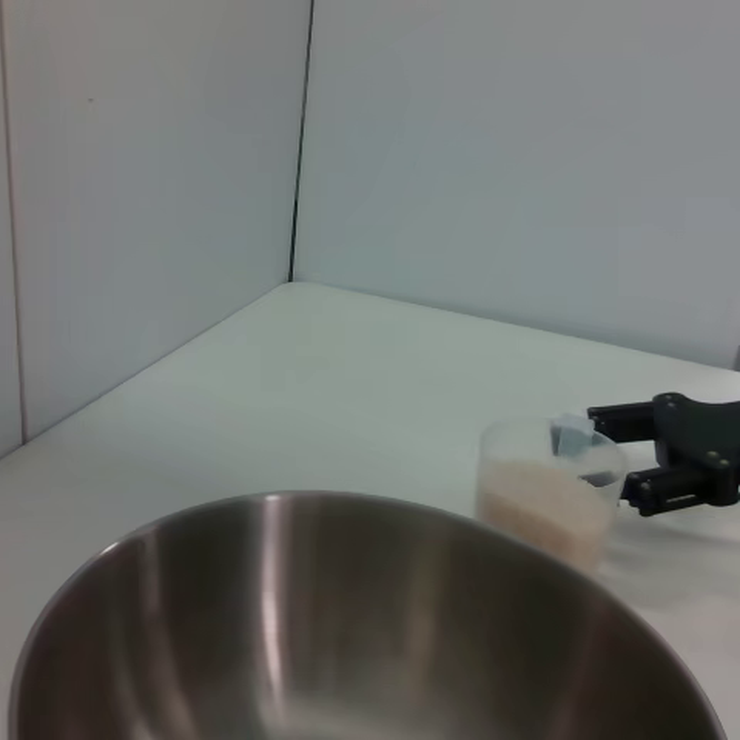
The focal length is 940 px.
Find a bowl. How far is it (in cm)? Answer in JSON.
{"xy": [370, 618], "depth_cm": 40.1}
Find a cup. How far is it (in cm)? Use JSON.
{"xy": [548, 494], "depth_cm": 46.7}
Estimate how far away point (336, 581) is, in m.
0.40
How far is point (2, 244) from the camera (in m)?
0.54
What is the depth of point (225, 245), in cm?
79.0
